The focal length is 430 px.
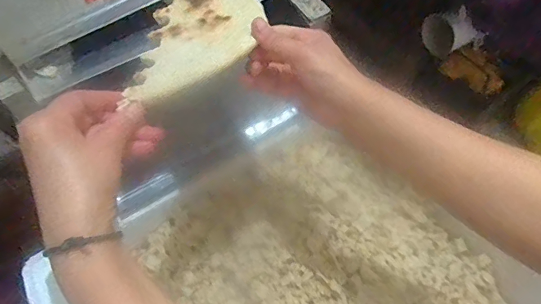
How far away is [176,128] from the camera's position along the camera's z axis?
61.4 cm

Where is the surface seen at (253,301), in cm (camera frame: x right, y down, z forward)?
(-2.3, 20.6, 59.9)

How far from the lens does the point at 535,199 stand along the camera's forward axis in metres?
0.327

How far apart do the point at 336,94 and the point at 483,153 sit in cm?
12.8

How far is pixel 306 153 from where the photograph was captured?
0.659 m

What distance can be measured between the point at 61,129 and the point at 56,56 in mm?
160

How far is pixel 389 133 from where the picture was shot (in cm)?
37.5

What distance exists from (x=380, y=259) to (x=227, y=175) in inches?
9.64

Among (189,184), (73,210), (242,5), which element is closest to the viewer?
(73,210)

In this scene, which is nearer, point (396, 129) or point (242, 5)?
point (396, 129)

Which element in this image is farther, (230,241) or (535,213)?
(230,241)

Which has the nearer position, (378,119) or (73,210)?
(73,210)

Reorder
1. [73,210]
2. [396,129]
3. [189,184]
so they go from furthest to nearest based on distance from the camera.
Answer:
1. [189,184]
2. [396,129]
3. [73,210]

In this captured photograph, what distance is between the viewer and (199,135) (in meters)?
0.626

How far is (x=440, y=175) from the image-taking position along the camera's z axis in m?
0.362

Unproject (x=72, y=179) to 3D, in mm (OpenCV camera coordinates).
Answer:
(-135, 19, 289)

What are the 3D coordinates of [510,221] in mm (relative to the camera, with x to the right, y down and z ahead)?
(184, 53, 337)

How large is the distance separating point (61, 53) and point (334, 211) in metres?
0.417

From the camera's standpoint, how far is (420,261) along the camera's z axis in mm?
623

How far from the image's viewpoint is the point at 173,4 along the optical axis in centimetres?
43.2

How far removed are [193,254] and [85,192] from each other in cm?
34.0

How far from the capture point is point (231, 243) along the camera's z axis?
610 millimetres

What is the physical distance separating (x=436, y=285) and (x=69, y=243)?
0.488 metres
